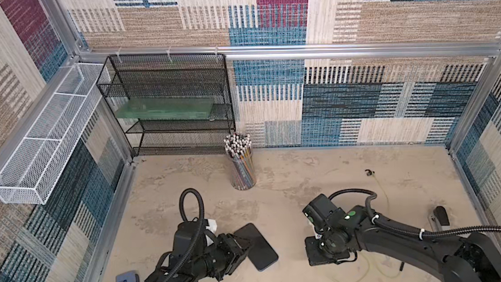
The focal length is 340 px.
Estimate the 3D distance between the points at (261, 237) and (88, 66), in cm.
69.2
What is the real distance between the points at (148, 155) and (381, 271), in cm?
89.3
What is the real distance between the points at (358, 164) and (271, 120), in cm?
34.1
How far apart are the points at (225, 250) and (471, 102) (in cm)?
91.6
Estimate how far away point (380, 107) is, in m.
1.16
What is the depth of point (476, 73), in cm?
104.9
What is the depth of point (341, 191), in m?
0.88
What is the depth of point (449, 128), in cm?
122.4
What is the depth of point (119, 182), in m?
1.21
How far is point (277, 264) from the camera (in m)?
0.95
